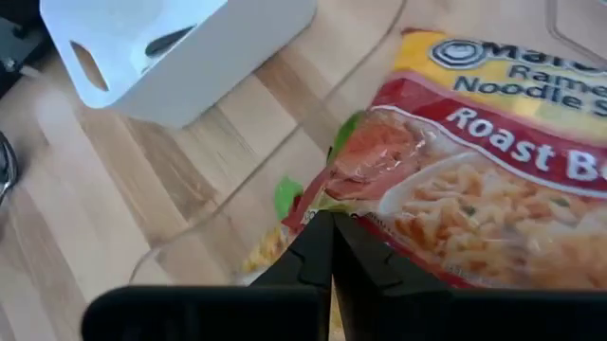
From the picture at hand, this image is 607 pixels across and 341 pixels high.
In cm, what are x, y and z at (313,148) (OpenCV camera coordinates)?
(0.8, -2.0, 25.0)

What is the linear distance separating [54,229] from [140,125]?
0.475 feet

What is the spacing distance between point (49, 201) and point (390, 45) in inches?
14.72

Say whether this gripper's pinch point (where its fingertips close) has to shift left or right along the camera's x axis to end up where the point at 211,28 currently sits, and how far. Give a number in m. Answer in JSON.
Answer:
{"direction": "left", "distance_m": 0.073}

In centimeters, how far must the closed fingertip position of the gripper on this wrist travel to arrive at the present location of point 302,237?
3.0

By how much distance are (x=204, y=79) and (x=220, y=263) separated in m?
0.152

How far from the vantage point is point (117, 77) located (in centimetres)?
28.0

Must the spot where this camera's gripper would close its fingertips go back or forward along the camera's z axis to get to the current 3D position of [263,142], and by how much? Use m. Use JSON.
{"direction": "forward", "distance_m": 0.155}

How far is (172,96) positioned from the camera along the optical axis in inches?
9.46

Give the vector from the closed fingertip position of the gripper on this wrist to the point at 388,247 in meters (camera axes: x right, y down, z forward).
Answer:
(0.010, 0.000, -0.034)

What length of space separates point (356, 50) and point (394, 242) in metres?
0.195

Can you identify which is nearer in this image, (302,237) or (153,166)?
(302,237)

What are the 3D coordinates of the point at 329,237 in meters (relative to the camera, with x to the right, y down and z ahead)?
(0.007, 0.017, 0.081)

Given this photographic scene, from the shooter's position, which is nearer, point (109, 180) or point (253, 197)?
point (253, 197)

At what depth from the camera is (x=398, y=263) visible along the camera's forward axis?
0.067 m

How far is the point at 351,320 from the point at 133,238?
273 millimetres

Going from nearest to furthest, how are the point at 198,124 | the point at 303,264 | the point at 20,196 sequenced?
the point at 303,264 → the point at 198,124 → the point at 20,196

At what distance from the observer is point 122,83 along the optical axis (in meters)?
0.281

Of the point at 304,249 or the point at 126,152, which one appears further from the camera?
the point at 126,152

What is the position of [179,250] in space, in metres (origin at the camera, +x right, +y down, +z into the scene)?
(-0.110, 0.069, 0.271)

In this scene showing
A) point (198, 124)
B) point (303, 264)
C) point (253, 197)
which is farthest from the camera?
point (198, 124)

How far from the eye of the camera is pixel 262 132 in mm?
265

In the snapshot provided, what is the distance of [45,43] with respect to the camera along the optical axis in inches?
13.54

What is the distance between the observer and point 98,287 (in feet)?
0.952

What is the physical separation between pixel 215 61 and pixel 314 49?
0.084 meters

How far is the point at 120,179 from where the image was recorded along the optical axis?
11.91 inches

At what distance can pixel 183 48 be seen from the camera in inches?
8.09
